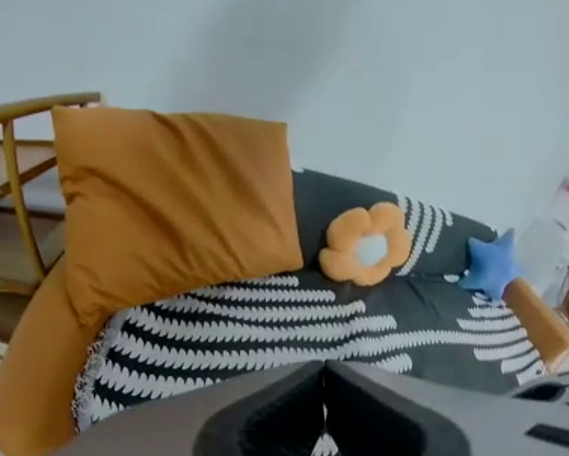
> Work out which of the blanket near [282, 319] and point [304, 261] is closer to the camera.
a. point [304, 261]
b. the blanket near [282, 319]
b. the blanket near [282, 319]
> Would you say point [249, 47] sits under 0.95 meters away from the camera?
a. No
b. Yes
b. Yes
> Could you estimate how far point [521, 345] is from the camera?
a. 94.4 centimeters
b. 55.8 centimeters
b. 55.8 centimeters
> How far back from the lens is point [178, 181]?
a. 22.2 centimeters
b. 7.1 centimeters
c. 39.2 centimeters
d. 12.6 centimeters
c. 39.2 centimeters
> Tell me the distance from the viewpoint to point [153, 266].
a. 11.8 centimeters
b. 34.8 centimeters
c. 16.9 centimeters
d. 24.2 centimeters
b. 34.8 centimeters
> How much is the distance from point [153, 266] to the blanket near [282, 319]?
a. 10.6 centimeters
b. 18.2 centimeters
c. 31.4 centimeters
c. 31.4 centimeters
